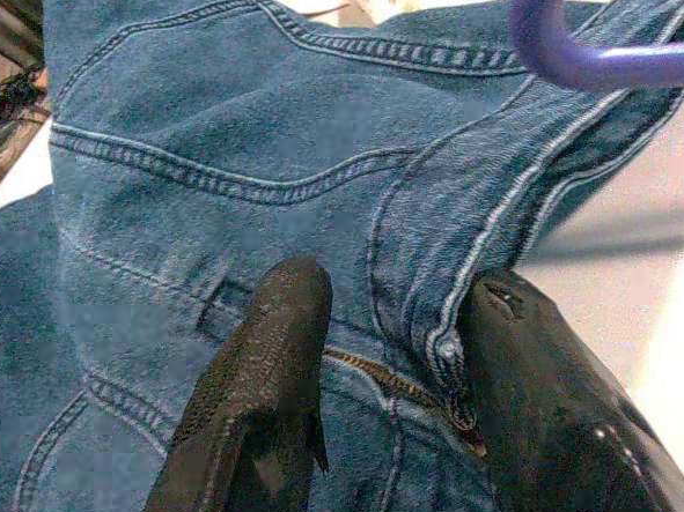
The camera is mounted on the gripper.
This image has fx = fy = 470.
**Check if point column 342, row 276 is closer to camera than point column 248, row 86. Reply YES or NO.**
YES.

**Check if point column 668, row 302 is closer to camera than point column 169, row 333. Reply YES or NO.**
YES.

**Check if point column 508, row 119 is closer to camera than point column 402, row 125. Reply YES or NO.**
YES.

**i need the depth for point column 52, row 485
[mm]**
159 mm.

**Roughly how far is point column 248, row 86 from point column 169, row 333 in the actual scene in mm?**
105 mm.

